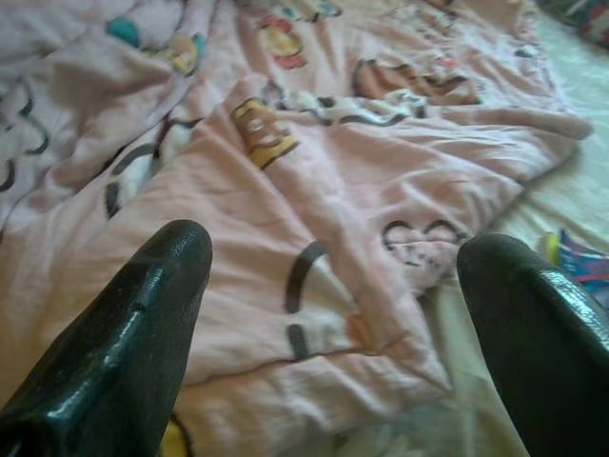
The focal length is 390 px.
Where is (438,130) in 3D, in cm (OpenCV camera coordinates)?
(14.3, -10.6, 41.4)

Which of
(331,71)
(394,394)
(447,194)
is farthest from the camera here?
(331,71)

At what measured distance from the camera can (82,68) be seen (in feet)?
0.970

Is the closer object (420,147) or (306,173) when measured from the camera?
(306,173)

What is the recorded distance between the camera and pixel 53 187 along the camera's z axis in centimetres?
27.0

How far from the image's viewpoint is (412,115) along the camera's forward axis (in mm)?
446

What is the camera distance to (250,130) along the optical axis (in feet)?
0.994

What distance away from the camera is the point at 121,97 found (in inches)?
12.49

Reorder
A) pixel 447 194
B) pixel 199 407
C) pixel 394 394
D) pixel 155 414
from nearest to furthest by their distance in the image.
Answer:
pixel 155 414 < pixel 199 407 < pixel 394 394 < pixel 447 194

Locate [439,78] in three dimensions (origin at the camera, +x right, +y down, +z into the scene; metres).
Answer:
(0.195, -0.221, 0.561)

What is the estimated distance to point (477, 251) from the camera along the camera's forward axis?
3.60 inches

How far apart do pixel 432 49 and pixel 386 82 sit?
16.6cm

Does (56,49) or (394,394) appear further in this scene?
(56,49)

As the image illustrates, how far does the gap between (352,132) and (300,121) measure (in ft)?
0.176

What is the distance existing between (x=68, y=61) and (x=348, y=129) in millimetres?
245

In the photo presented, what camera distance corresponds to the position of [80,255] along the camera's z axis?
0.762 ft

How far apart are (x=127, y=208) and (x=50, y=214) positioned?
54 millimetres

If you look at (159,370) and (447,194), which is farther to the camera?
(447,194)

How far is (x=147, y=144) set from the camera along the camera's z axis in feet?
1.033

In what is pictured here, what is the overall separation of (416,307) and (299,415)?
0.103 m

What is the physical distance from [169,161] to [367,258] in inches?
6.67

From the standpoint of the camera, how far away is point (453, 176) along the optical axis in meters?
0.342

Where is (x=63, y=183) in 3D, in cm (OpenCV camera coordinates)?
(-17.5, -3.2, 27.4)
